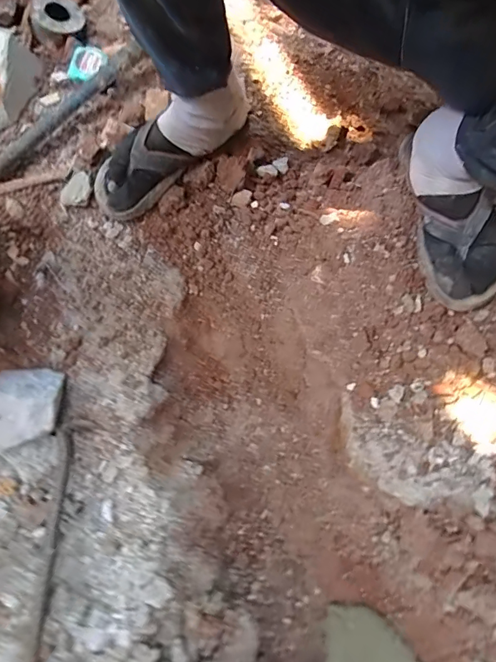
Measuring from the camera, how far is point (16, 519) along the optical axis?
508 mm

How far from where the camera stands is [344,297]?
540mm

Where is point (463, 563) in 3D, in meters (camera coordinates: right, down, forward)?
(0.267, 0.286, 0.513)

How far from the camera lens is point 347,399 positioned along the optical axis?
0.547 m

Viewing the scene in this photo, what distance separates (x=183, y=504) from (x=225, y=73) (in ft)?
1.752

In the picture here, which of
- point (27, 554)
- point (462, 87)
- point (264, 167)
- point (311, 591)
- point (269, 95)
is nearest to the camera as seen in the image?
point (462, 87)

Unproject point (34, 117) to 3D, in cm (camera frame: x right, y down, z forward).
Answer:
(-34.0, -34.1, 67.0)

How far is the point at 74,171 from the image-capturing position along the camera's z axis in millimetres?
644

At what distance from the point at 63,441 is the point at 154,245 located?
293 millimetres

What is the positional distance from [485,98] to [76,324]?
1.800 ft

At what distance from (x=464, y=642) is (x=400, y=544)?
0.129 m

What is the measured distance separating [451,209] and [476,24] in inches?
8.84

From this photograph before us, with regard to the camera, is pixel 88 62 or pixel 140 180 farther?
pixel 88 62

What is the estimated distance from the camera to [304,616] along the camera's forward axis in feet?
1.865

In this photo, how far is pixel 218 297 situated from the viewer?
621mm

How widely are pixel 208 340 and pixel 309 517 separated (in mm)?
297

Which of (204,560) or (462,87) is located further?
(204,560)

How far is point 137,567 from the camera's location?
476 millimetres

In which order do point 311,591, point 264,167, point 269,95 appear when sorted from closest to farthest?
point 311,591 → point 264,167 → point 269,95

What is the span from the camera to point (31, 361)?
59.0 cm

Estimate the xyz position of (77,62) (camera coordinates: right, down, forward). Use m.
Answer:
(-0.276, -0.436, 0.675)

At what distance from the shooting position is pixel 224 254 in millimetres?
615

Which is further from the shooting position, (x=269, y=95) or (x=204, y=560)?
(x=269, y=95)
